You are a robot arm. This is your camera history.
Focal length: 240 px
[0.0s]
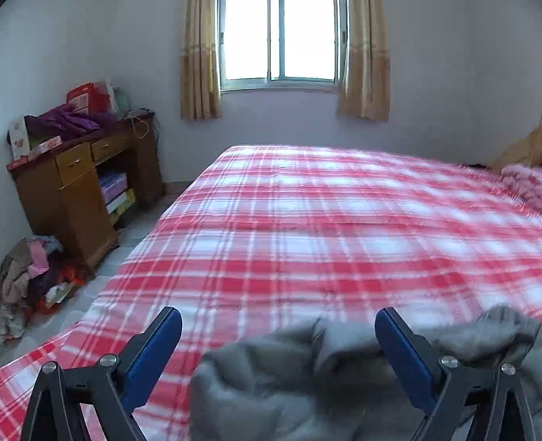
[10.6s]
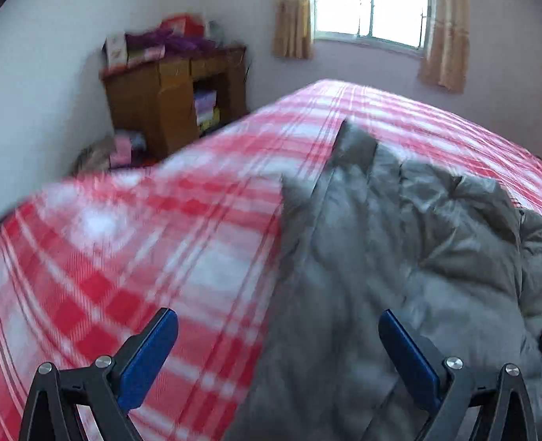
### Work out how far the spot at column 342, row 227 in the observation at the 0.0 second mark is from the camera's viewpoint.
About 46.2 cm.

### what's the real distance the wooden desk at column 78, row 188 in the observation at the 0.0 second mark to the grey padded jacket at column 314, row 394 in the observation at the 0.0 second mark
About 140.8 cm.

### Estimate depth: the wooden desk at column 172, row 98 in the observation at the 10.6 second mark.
About 125.3 cm.

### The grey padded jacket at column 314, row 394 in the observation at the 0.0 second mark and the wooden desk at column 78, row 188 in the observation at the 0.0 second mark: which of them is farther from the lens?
The wooden desk.

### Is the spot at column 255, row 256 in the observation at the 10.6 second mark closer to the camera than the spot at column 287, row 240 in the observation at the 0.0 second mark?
Yes.

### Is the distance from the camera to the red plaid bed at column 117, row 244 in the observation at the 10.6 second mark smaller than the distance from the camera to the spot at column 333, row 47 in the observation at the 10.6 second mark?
Yes.

